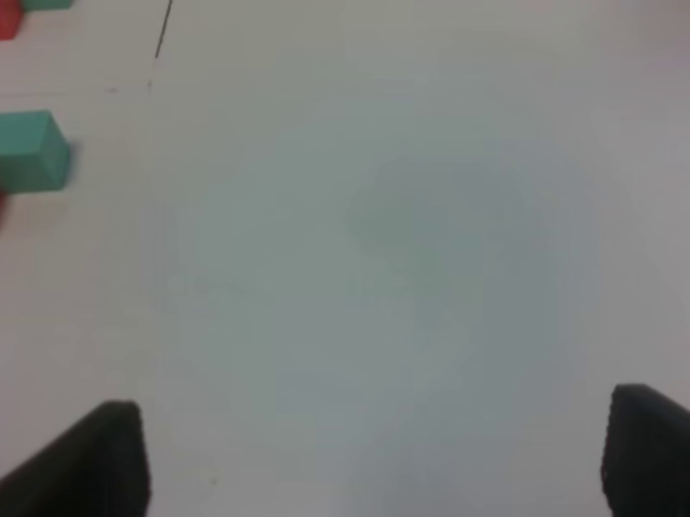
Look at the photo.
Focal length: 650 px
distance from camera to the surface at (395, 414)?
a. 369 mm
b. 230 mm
a
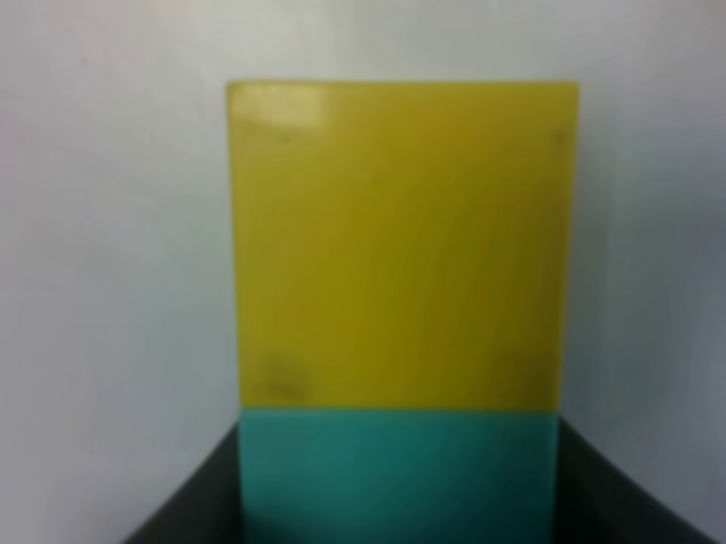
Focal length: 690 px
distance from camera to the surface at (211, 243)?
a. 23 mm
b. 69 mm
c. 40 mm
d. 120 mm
d
